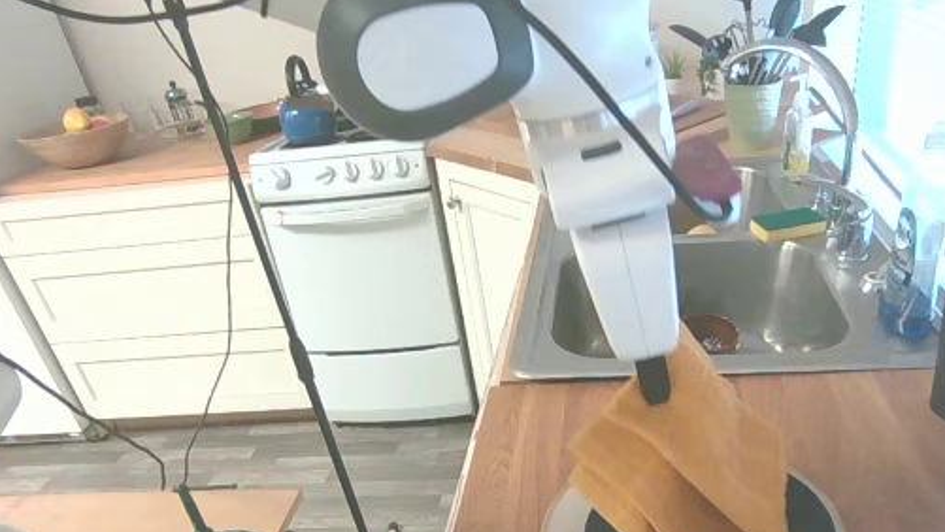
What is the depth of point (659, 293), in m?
0.385
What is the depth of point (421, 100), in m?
0.367
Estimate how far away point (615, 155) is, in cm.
37.9
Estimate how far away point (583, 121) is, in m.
0.389
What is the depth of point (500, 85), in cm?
36.8
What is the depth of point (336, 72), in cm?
36.7
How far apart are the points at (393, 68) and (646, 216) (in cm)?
14.6
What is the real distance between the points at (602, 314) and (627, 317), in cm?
1.3
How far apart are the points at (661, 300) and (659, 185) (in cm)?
6.0
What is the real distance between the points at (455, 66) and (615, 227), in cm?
11.2
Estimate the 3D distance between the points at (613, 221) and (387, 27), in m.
0.145
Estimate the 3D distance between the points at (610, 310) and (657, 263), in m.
0.035
